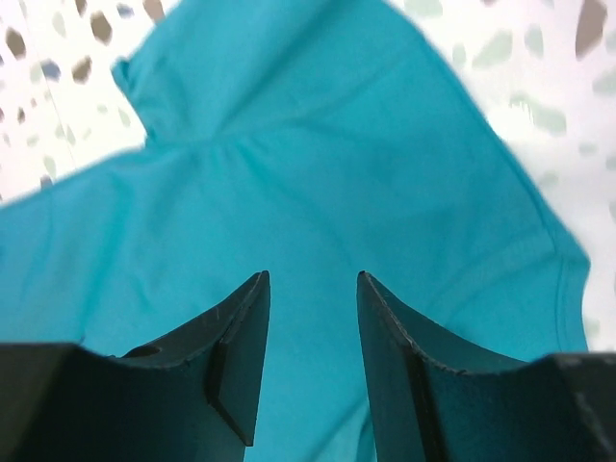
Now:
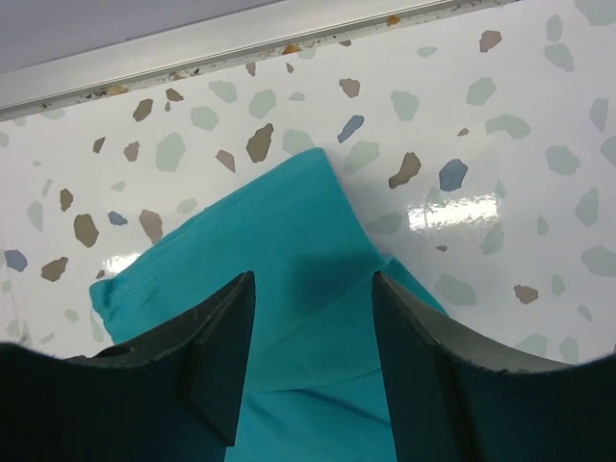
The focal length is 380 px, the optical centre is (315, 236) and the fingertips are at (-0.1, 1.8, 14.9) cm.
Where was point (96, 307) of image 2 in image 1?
[118, 82]
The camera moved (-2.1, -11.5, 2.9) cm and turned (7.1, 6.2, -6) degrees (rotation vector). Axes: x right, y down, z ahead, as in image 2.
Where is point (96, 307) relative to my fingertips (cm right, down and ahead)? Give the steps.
Same point in image 1: (118, 82)
Lens distortion: small
Without the rotation = (118, 82) rotated by (-7.1, -6.2, 6) degrees = (89, 105)
Shift in y = 105 - 307 = -202 px
Pixels from centre = 105 - 236 = -131 px
Depth = (focal length · move down - pixels from centre · move ahead) / shift = (380 · (-11.5) - (-131) · 2.9) / (-202) = (-4370 - (-379.9)) / (-202) = -3990.1 / (-202) = 19.8 cm
Right of the camera ≈ -11.6 cm
Down from the camera ≈ 3.7 cm
Offset = (right, down, depth) - fingertips = (-11.6, 3.7, 19.8) - (-0.1, 1.8, 14.9) = (-11.5, 1.9, 4.9) cm
Is that point where the fingertips would close? no
